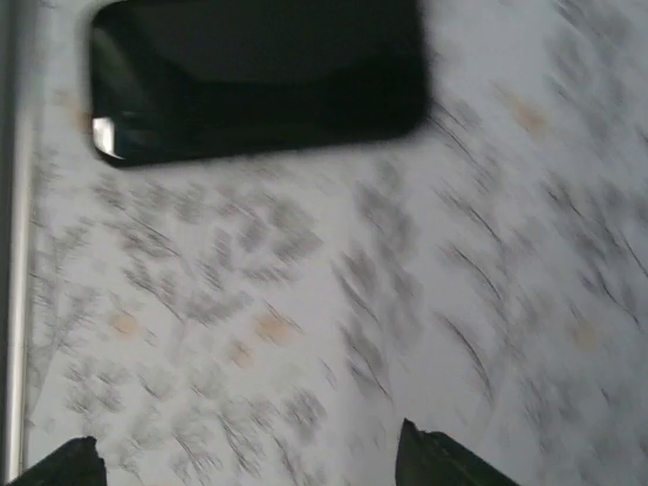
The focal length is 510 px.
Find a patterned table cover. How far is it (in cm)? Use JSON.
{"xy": [473, 278], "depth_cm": 22.3}
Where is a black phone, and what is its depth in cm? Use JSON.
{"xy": [225, 76], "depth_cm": 22.1}
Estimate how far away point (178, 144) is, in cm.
22.2
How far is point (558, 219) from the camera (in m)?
0.222
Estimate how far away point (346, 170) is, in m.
0.228
